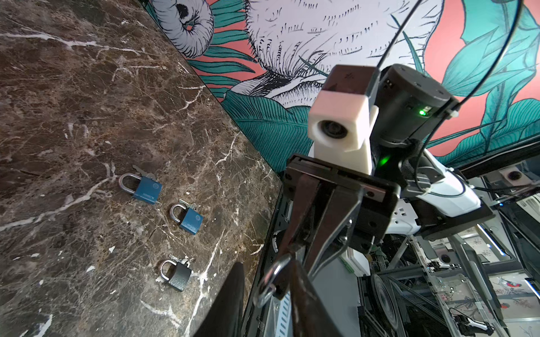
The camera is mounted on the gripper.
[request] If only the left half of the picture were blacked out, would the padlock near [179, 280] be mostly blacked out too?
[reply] yes
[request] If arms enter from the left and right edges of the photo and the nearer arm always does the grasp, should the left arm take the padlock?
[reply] yes
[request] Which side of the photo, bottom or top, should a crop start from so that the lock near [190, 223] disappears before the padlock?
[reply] top
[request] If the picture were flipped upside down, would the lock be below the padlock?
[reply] yes
